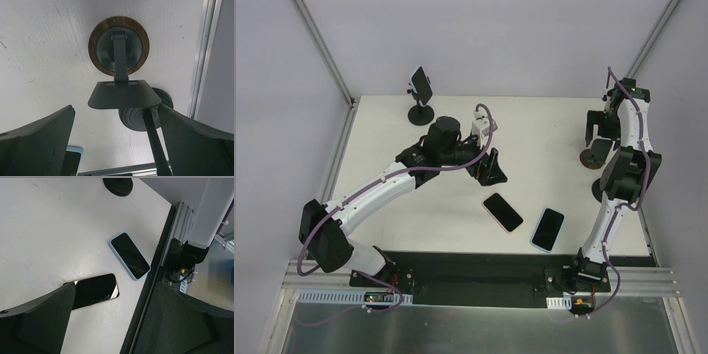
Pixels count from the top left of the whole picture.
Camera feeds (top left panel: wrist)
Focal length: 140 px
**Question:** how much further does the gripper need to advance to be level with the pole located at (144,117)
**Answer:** 5.9 cm from the fingertips.

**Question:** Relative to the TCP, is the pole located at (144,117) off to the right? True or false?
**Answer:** True.

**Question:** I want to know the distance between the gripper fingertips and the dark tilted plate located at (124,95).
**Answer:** About 1.5 cm from the dark tilted plate located at (124,95).

